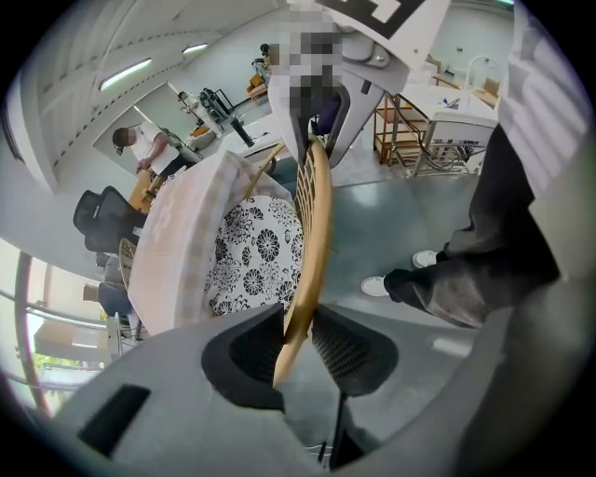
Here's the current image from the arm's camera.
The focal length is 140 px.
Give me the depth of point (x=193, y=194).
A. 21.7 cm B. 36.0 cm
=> B
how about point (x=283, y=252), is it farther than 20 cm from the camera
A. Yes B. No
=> A
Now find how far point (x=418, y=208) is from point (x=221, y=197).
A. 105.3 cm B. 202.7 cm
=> A
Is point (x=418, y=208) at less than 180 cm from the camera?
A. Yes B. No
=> A
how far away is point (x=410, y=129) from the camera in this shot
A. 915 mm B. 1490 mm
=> A
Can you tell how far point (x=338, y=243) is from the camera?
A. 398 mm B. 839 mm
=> B
